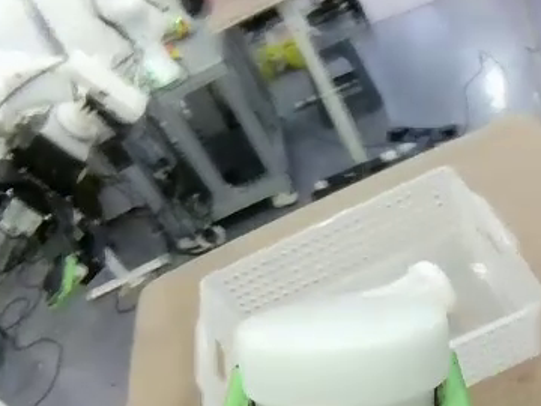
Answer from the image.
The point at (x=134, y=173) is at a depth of 2.26 meters.
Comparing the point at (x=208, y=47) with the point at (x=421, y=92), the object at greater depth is the point at (x=421, y=92).
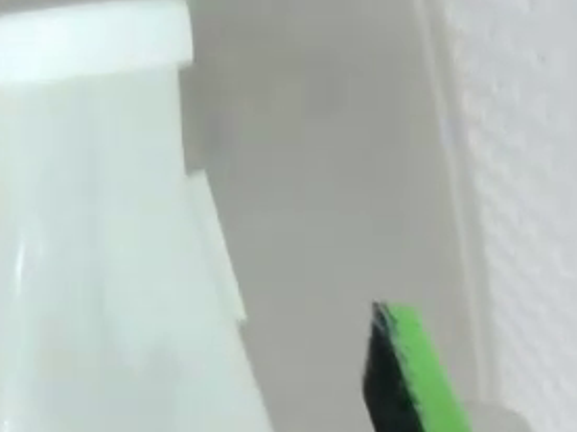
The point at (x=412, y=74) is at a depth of 0.21 meters.
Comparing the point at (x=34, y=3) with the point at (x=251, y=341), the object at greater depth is the point at (x=251, y=341).
